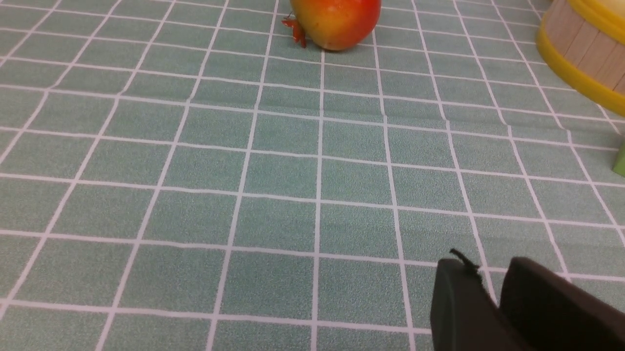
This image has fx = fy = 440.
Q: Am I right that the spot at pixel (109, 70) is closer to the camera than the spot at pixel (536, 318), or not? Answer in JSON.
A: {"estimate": false}
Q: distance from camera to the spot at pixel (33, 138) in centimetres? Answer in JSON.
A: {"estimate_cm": 27.1}
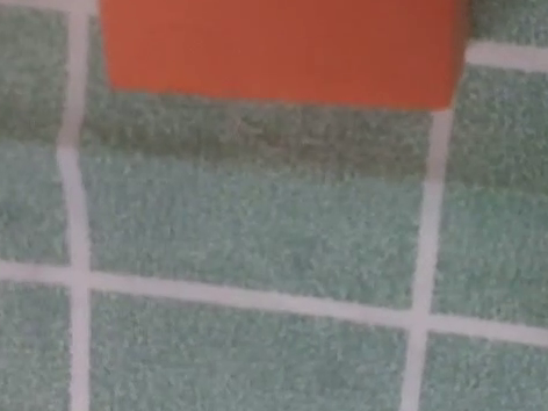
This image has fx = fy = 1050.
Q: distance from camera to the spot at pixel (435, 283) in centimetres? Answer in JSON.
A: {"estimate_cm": 14.8}
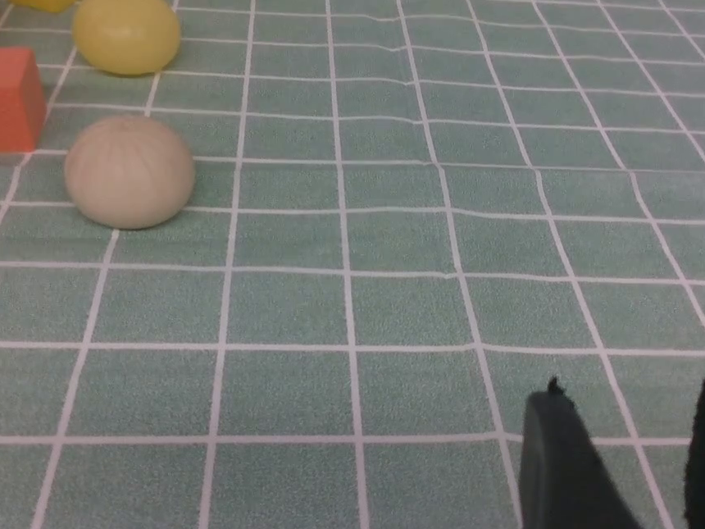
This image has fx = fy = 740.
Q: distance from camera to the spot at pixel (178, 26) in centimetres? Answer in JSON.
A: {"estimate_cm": 41.3}
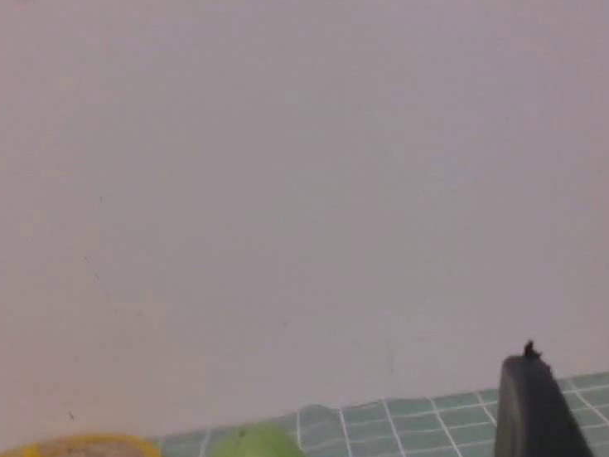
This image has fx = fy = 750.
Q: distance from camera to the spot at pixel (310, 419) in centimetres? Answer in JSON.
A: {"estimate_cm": 74.1}
